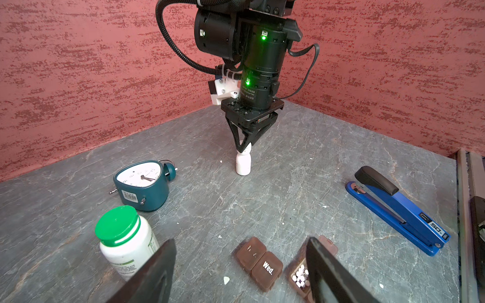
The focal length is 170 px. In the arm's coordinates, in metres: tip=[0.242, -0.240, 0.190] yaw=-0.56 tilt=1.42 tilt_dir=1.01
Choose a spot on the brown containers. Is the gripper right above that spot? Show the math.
Brown containers: at (259, 263)
Spot straight below the gripper: below the image
Offset right in the image ≈ 0.031 m
Offset up in the image ≈ 0.060 m
Image right, in the arm's axes = (cos(yaw), sin(yaw)) = (cos(-0.56), sin(-0.56)) = (0.847, -0.531)
Image up, in the arm's axes = (-sin(yaw), cos(yaw)) = (0.531, 0.847)
Move = offset right · image right + offset up · image up = 0.031 · (0.847, -0.531) + 0.060 · (0.531, 0.847) = (0.058, 0.034) m
New position = tip + move = (0.242, -0.240) + (0.058, 0.034) = (0.300, -0.206) m
Distance to move = √(0.058² + 0.034²) = 0.067 m
Lined up (within 0.02 m)? 0.067 ≥ 0.02, so no
